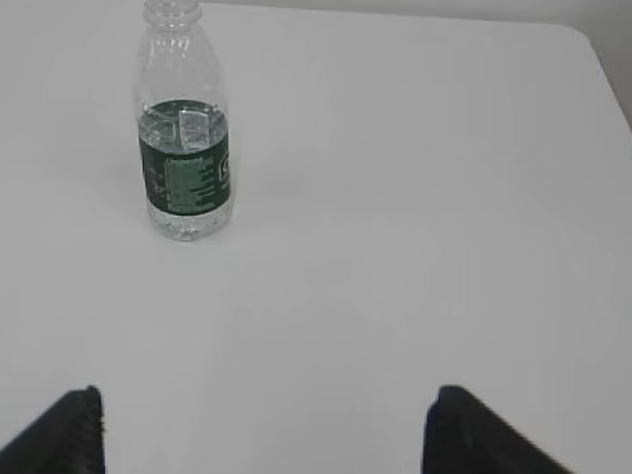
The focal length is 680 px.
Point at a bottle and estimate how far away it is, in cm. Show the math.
Pixel: (177, 82)
Opposite edges: (136, 112), (224, 101)
Span in pixels = √((224 - 136)² + (112 - 101)²) = 89 px
Actual span ≈ 5.5 cm
Depth = focal length · actual span / span in pixels = 680 · 5.5 / 89 = 42.0 cm
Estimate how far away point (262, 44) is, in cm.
65.0
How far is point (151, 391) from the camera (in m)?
0.387
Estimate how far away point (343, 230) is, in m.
0.483
